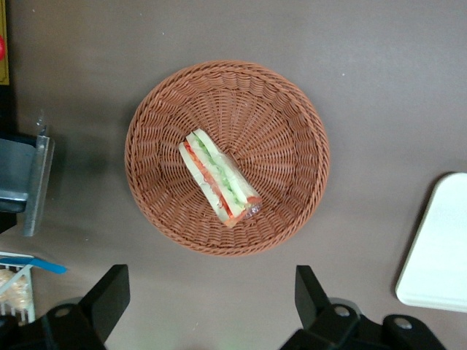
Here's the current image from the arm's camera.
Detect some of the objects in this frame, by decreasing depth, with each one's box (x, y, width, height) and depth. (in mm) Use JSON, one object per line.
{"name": "white plastic basket", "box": [0, 252, 35, 72], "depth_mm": 554}
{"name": "white plastic tray", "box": [396, 173, 71, 139], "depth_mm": 519}
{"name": "brown wicker basket", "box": [126, 61, 203, 195], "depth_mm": 427}
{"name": "wrapped sandwich", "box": [179, 129, 82, 99], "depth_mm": 357}

